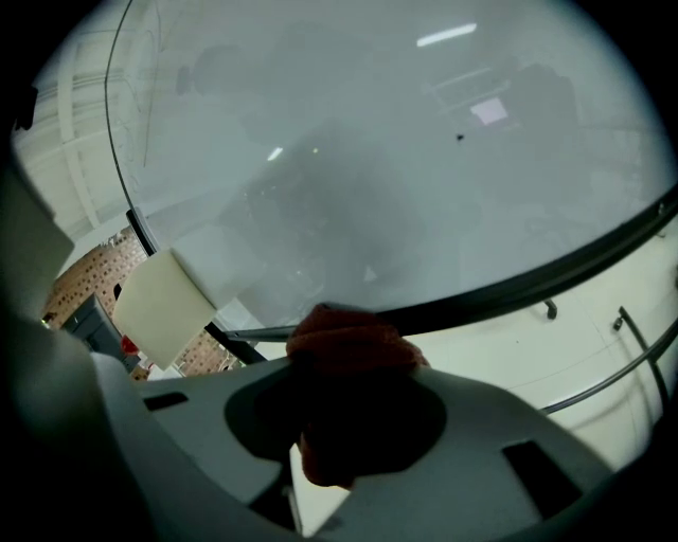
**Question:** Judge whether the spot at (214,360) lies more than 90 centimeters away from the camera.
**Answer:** yes

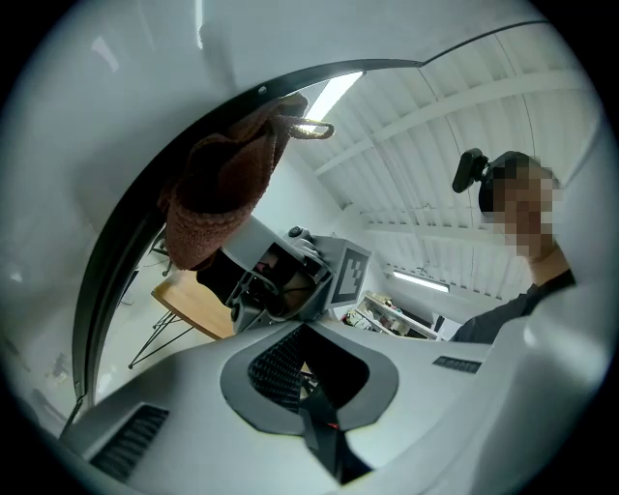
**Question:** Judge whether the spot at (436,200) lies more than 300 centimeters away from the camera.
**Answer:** no

